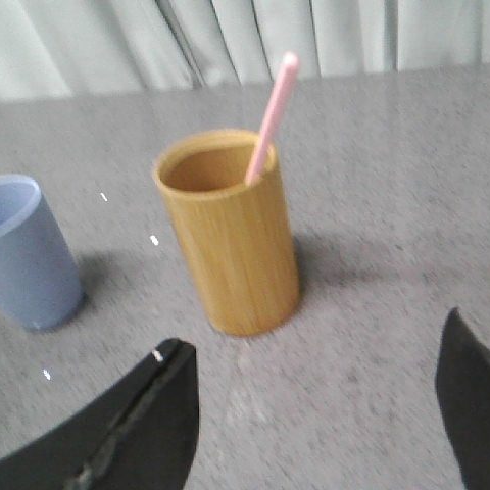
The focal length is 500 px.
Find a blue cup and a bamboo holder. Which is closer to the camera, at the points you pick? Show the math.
Blue cup: at (22, 250), depth ≈ 36.1 cm
Bamboo holder: at (231, 231), depth ≈ 31.7 cm
Compare the depths: 31.7 < 36.1
Answer: bamboo holder
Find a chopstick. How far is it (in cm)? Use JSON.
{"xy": [270, 117], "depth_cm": 27.6}
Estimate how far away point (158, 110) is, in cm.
70.9
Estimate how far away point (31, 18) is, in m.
0.703
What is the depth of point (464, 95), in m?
0.632
